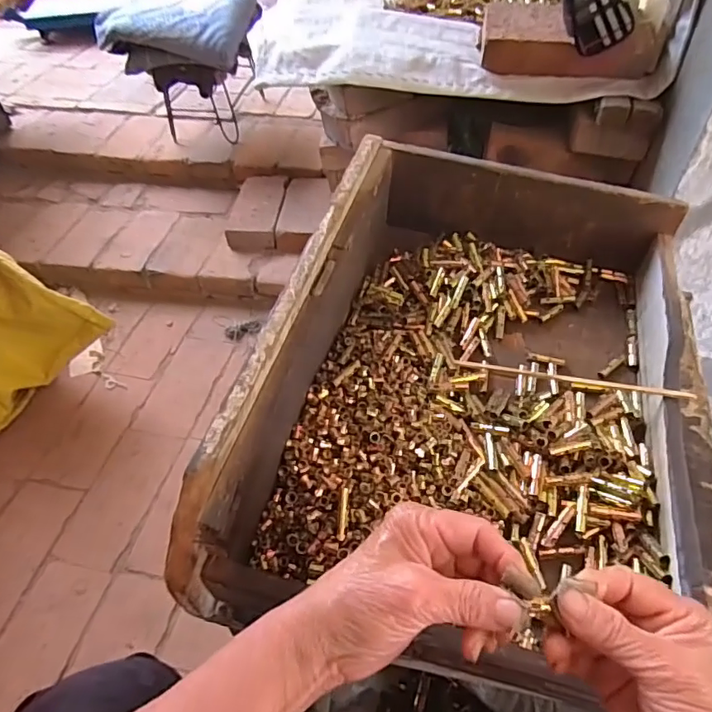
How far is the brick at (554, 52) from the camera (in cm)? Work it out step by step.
Opposite edges: (480, 36), (662, 44)
Physical size ≈ 26.5 cm
Size in pixels = √((662 − 480)² + (44 − 36)²) = 182 px
Focal length ≈ 530 px
Distance from the camera = focal length × physical size / size in pixels = 530 × 26.5 / 182 = 77.2 cm
